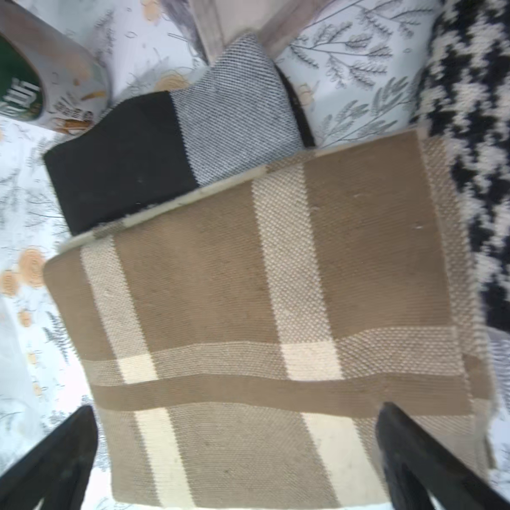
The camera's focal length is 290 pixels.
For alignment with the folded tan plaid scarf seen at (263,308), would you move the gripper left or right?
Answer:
right
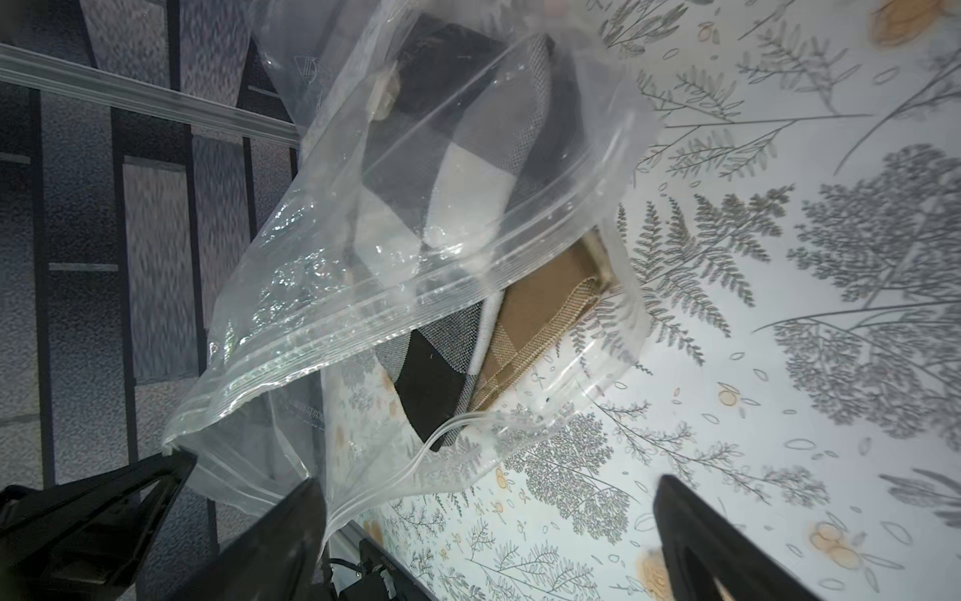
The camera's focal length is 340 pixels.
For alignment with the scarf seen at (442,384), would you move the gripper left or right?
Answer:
left
